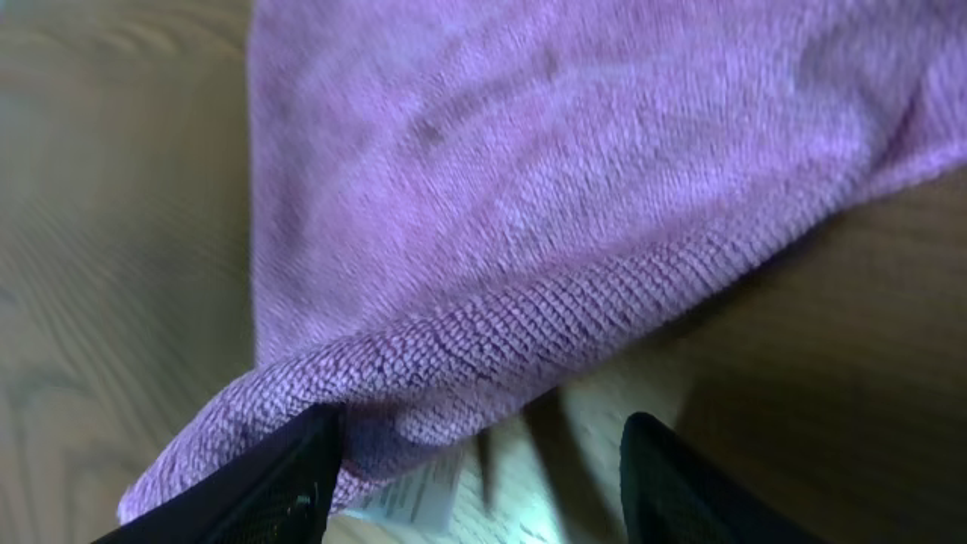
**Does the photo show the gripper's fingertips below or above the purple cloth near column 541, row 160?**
below

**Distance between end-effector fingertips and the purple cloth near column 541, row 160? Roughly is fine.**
7 cm

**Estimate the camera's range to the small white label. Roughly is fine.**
14 cm

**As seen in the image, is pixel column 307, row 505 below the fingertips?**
yes

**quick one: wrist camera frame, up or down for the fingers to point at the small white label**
down

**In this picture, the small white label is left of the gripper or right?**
left

